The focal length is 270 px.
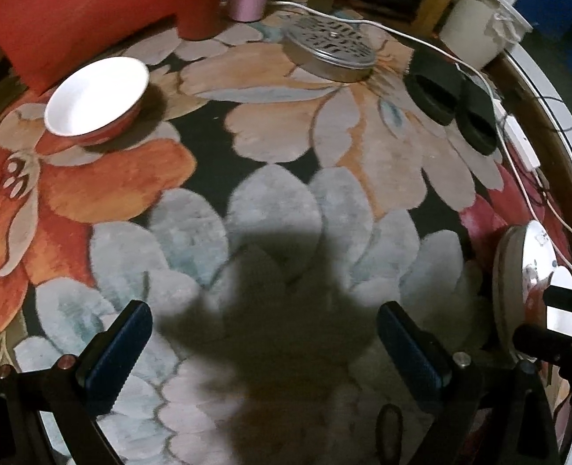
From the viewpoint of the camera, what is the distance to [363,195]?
261mm

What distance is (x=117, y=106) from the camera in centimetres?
21.3

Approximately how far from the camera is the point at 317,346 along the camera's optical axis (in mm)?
205

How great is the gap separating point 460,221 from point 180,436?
368 mm

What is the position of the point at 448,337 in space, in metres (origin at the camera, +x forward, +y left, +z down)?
(0.235, -0.175, 0.111)

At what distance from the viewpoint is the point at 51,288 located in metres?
0.162

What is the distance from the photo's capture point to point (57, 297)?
162 mm

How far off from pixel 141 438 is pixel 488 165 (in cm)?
56.9

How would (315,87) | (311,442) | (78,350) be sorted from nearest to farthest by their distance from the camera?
(78,350), (311,442), (315,87)

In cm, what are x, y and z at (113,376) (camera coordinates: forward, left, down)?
(6.8, 5.7, 4.9)

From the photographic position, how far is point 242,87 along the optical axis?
274 millimetres

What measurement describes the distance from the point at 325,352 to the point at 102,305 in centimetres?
18.4

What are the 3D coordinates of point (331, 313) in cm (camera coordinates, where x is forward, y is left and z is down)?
(21.6, -3.8, 6.7)

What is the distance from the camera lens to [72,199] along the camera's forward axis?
0.190 metres

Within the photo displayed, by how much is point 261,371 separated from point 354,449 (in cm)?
11.9

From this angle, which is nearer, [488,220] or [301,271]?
[301,271]

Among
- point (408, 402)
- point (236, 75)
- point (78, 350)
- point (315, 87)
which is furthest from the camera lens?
point (315, 87)

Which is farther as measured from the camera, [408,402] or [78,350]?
[408,402]

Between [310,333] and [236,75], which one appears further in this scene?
[236,75]

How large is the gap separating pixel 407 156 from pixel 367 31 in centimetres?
31.3

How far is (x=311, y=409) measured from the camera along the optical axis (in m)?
0.186

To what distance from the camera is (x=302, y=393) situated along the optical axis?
0.621ft

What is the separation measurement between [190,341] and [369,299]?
0.506 feet
